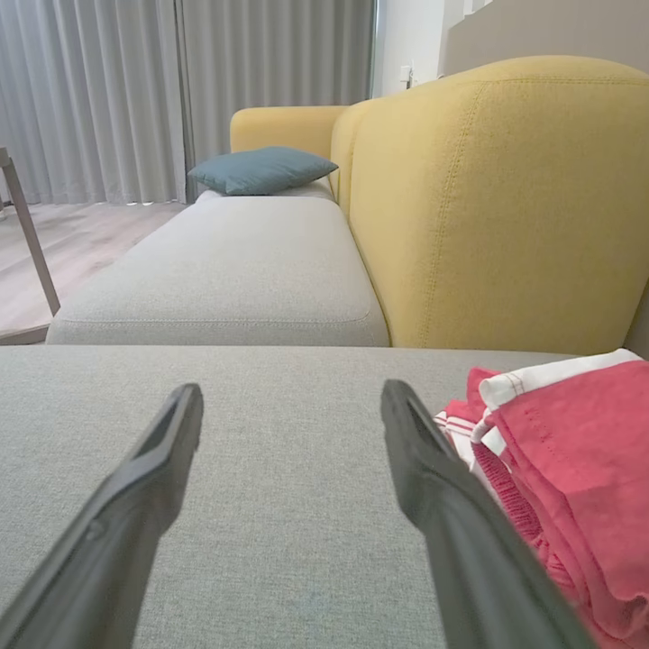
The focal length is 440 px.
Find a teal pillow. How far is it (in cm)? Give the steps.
Location: (259, 172)
Endpoints: (200, 182), (327, 160)
Span in the image = √((327 - 200)² + (182 - 160)²) = 129 px
Real span ≈ 52.0 cm
Distance = focal length × real span / span in the image = 440 × 52.0 / 129 = 177.4 cm
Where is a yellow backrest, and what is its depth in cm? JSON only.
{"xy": [515, 160], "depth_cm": 50.5}
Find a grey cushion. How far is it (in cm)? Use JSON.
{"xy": [246, 276], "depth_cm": 77.1}
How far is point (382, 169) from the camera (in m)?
0.90
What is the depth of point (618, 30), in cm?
64.9
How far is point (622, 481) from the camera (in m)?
0.22
